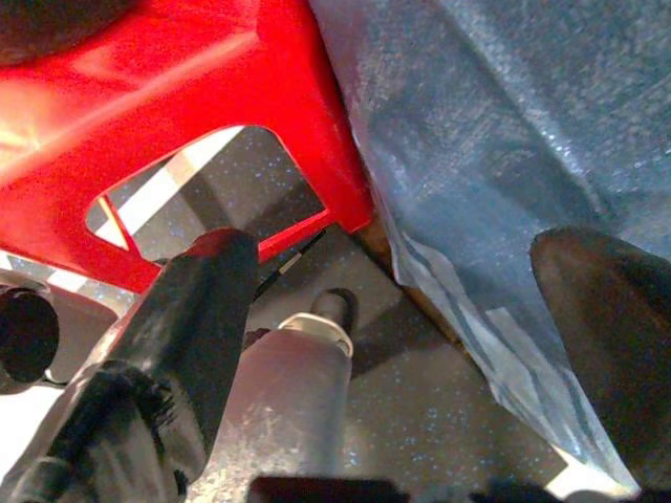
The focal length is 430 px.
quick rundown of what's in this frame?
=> A red plastic stool and a blue sheet-like covering above a dark speckled floor, with dark gripper fingers and a grey cylinder in the foreground.
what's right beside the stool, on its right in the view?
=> a blue sheet
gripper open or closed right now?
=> open
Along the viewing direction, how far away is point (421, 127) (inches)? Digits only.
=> 7.8
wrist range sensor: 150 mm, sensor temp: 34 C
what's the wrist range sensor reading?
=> The wrist range sensor reads 150 mm.
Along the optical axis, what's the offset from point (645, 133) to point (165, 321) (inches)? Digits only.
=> -1.5
